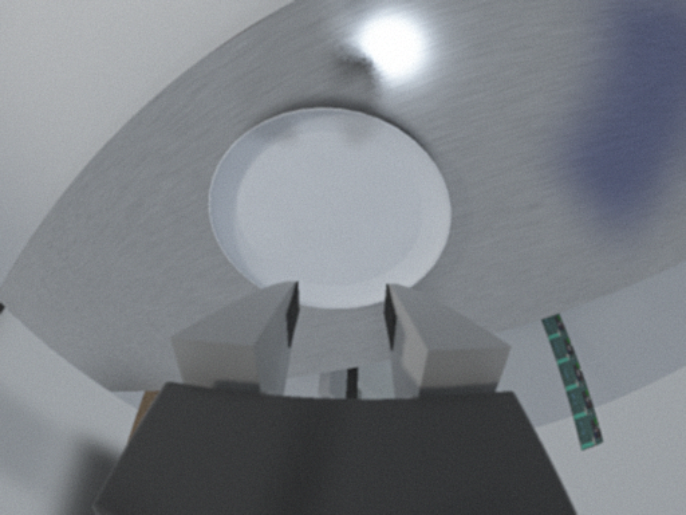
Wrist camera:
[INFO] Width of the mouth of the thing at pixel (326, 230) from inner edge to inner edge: 26.1 centimetres
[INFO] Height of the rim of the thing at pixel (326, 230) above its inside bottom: 1.7 centimetres
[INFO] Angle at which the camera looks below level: 48°
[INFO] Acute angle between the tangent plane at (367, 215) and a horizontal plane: 0°
